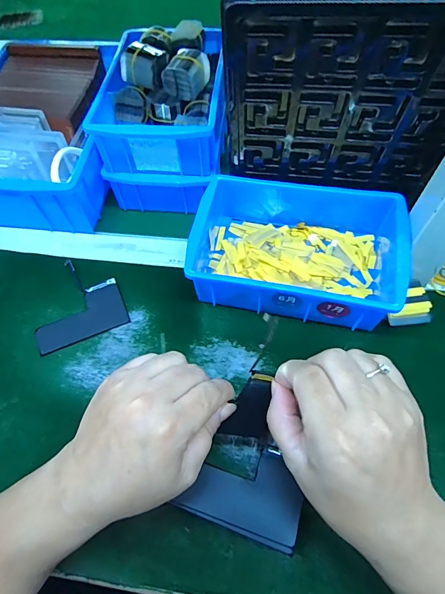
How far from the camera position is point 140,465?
194 mm

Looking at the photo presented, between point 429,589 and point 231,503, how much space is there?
12.6cm

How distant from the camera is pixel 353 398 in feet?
0.633

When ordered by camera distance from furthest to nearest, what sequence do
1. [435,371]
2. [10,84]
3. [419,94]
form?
[10,84] > [435,371] > [419,94]

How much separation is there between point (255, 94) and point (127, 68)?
192 millimetres

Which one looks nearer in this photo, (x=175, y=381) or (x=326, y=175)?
(x=175, y=381)

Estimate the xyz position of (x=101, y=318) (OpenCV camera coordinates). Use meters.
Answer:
(-0.131, 0.024, 0.389)

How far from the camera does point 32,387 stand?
349 millimetres

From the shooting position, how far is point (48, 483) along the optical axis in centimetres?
21.2

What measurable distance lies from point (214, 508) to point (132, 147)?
1.146 ft

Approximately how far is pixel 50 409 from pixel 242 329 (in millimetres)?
202

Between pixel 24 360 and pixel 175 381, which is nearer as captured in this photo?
pixel 175 381

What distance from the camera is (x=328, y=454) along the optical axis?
18.6cm

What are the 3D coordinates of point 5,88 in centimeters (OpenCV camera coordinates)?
(-30.2, -28.9, 50.1)

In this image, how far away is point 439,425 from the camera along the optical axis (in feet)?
1.104

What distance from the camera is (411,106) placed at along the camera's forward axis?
30.5 centimetres

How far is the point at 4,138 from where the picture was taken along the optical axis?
42.6cm

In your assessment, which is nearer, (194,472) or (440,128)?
(194,472)

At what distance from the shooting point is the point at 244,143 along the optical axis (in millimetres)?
364

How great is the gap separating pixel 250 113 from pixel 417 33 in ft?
0.434

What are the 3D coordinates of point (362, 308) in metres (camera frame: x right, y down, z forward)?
(0.124, 0.010, 0.333)

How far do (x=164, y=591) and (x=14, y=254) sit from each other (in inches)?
15.15

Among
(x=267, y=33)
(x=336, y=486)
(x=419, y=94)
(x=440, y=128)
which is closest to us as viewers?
(x=336, y=486)
